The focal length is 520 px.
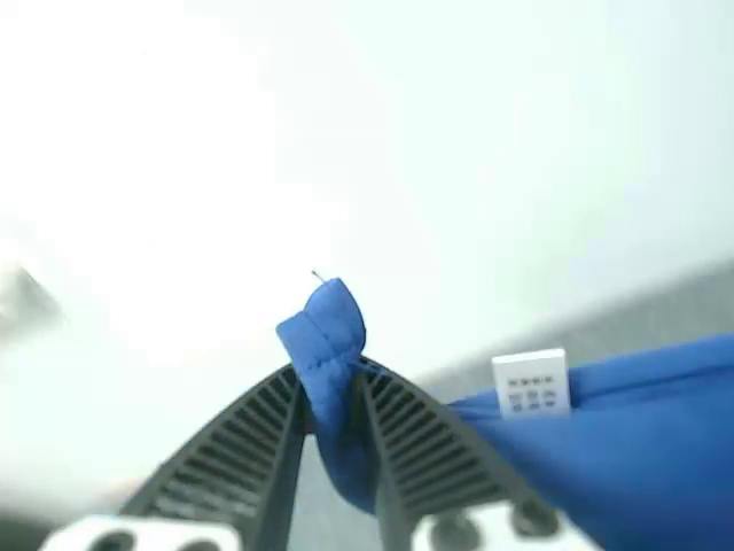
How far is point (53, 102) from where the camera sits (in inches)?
16.05

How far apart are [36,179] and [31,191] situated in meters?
0.013

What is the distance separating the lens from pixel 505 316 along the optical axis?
568mm

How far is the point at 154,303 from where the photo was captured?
0.515 meters

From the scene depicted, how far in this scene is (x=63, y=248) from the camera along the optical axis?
47.7 cm

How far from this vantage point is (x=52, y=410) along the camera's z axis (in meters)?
0.591

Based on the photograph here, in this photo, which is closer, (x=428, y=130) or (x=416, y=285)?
(x=428, y=130)

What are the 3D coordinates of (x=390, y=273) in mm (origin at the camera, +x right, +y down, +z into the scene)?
(25, -3, 513)

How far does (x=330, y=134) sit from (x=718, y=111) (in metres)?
0.342

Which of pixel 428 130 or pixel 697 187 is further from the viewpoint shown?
pixel 697 187

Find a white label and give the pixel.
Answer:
[530,386]

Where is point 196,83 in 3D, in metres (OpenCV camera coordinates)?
(-0.130, -0.149, 0.400)

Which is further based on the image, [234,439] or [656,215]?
[656,215]

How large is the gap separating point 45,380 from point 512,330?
0.509 metres

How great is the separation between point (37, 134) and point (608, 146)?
485mm

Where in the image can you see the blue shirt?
[327, 344]

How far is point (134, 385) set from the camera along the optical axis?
578 mm

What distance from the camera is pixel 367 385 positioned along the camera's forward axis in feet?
0.385

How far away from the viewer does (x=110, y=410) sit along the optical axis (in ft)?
1.964
